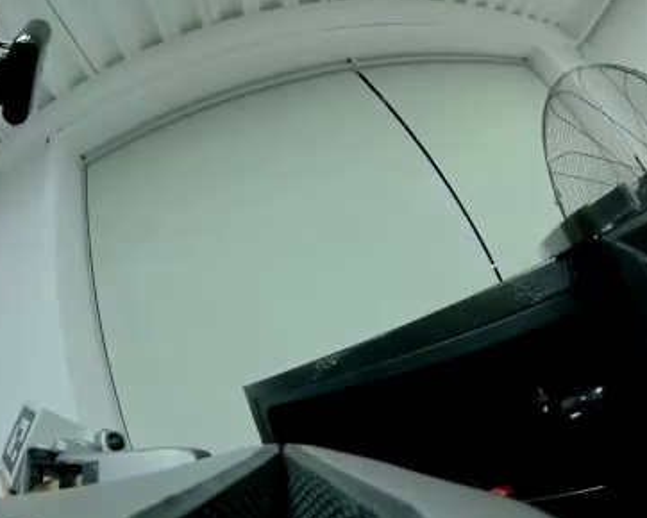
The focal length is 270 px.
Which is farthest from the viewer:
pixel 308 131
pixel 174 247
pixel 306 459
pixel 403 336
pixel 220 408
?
pixel 308 131

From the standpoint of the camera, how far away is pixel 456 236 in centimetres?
113.0

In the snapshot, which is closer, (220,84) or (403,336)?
(403,336)

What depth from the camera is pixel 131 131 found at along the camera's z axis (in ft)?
4.02

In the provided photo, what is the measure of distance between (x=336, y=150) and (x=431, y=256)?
623mm

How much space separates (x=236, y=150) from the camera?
1.20m

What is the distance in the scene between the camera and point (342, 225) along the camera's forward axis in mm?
1094

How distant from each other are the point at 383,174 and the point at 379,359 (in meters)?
1.14

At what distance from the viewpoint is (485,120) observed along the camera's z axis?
4.703 feet

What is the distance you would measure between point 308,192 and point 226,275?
0.48m

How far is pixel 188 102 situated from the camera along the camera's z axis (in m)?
1.29

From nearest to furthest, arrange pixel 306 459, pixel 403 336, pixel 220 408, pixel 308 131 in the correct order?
pixel 306 459 < pixel 403 336 < pixel 220 408 < pixel 308 131

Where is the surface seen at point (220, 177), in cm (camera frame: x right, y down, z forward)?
(-44.4, -37.0, 114.4)

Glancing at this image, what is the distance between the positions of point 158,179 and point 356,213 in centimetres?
91.9

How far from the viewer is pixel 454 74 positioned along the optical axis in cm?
157.6

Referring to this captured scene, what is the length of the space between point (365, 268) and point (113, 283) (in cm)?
104.6

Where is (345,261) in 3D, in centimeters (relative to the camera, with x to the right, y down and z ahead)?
(8.5, 1.0, 104.0)

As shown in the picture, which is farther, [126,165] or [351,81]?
[351,81]

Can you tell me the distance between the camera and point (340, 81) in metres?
1.44

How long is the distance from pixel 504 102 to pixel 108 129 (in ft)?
7.63

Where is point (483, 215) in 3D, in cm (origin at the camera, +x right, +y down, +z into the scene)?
(73.4, -21.6, 119.2)

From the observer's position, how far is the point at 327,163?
47.38 inches
